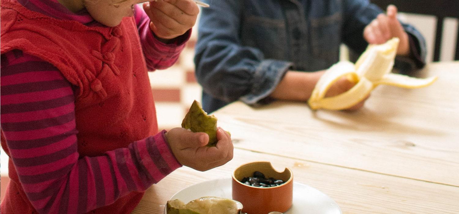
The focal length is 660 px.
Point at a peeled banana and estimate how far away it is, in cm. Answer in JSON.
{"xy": [363, 78], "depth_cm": 99.4}
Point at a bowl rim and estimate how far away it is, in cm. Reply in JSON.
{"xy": [272, 168], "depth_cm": 71.9}
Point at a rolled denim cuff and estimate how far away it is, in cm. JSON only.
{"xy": [266, 80], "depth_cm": 104.0}
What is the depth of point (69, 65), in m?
0.61
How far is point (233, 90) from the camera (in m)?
1.05
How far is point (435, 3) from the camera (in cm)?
140.9
